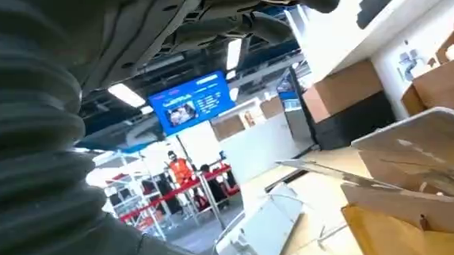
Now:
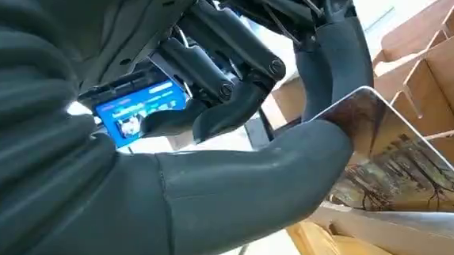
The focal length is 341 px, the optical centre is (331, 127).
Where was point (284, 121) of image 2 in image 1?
[328, 114]
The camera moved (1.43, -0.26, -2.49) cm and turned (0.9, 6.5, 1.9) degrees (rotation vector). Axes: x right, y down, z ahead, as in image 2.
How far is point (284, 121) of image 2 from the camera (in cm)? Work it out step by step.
In image 1: (328, 114)
Lens distortion: small
Corrected for the turn = (328, 114) rotated by (-0.9, -6.5, -1.9) degrees = (289, 120)
Shift in x = 289 − 284 = 5 px, too small to triangulate
Estimated depth ≈ 107.1 cm
